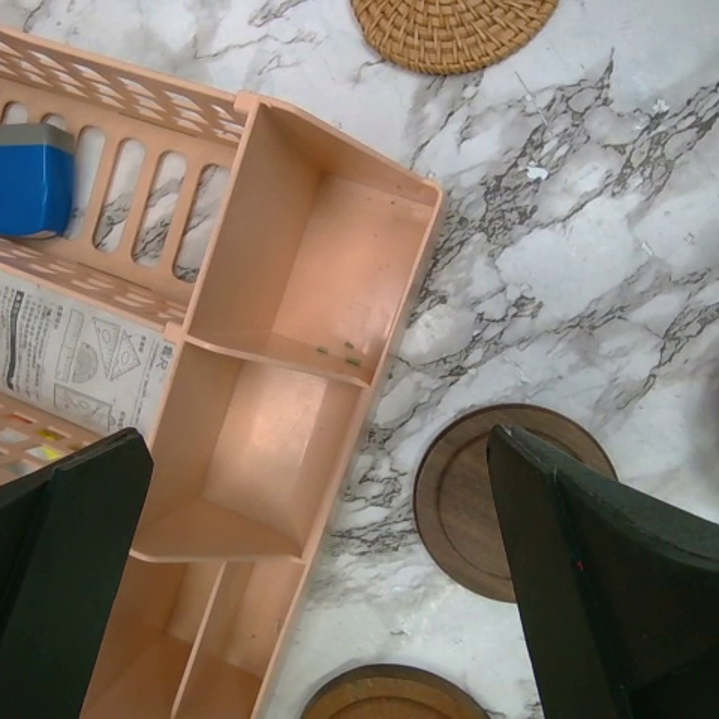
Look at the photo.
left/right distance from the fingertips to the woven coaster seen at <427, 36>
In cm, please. The off-center distance of the woven coaster seen at <427, 36> from the gripper centerline is 4.5 centimetres right.
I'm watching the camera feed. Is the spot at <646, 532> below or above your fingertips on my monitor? In the 2D image, the spot at <646, 532> is below the fingertips.
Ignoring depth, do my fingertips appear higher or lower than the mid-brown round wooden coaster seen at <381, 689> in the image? The fingertips are higher in the image.
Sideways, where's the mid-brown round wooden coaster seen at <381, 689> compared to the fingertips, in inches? The left/right gap between the gripper fingers and the mid-brown round wooden coaster seen at <381, 689> measures 0.9 inches right.
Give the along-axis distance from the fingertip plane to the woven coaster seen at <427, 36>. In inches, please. The remaining forward travel before the fingers are even with the woven coaster seen at <427, 36> is 7.7 inches.
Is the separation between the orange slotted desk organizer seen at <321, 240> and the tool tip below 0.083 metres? No.
